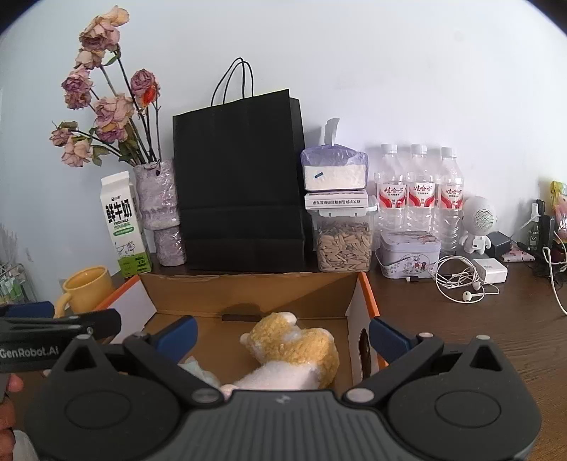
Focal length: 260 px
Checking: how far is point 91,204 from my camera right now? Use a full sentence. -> In this image, the depth of point 91,204 is roughly 27.8 inches.
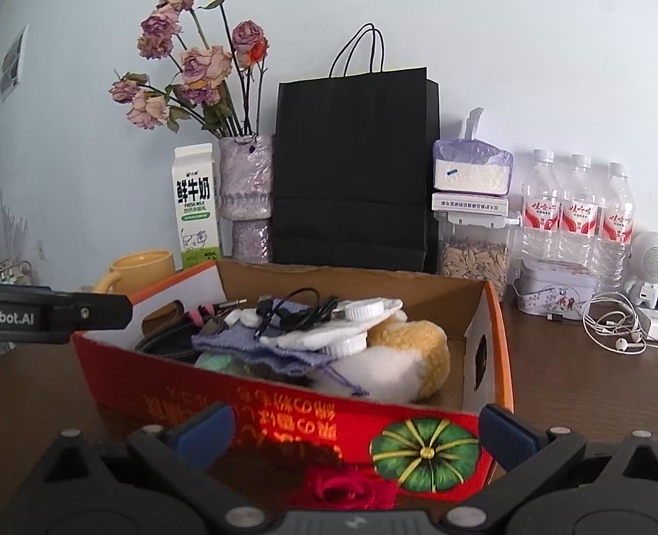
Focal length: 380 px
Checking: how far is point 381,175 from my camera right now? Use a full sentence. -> In this image, the depth of point 381,175 is roughly 20.7 inches.
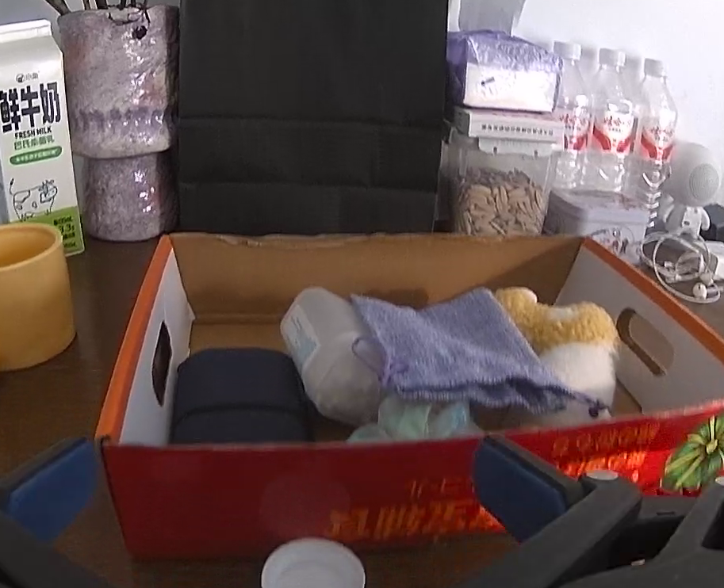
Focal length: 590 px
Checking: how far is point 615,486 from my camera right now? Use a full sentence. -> In this image, the depth of point 615,486 is roughly 3.7 inches.
